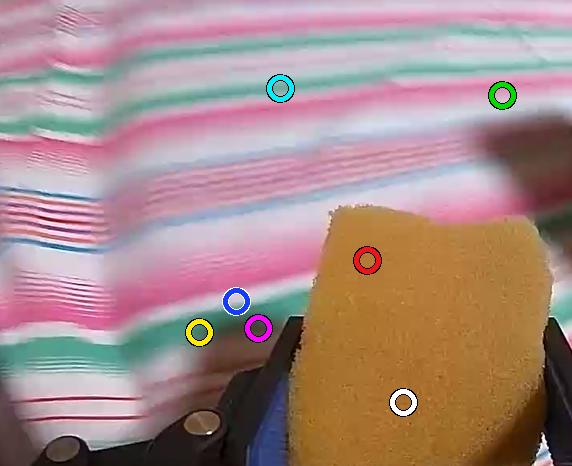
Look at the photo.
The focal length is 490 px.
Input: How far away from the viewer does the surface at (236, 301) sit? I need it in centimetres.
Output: 20.3 cm
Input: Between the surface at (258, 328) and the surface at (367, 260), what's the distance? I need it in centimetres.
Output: 9.6 cm
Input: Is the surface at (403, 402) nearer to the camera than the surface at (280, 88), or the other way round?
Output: the surface at (403, 402)
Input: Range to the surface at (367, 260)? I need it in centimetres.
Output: 11.1 cm
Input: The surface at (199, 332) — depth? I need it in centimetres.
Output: 19.4 cm
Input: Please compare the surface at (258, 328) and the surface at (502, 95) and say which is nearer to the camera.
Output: the surface at (258, 328)
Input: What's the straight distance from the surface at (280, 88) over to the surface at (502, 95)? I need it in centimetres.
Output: 15.0 cm
